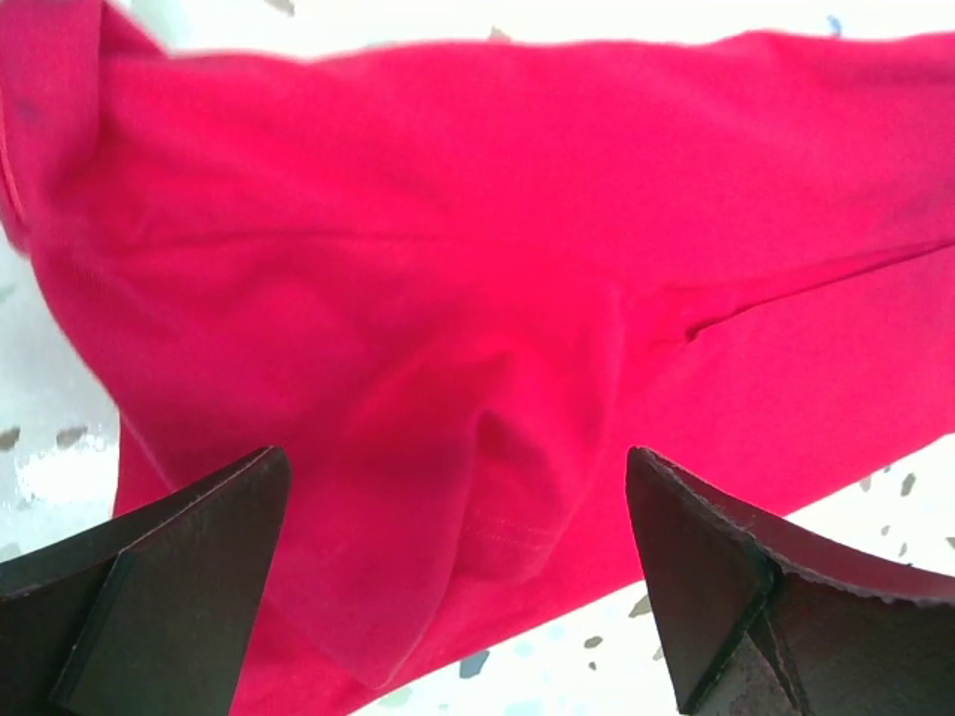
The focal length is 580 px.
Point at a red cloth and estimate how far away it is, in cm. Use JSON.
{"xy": [493, 285], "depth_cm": 20.2}
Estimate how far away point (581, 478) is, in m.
0.228
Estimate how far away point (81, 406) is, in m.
0.182
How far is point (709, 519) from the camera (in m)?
0.095
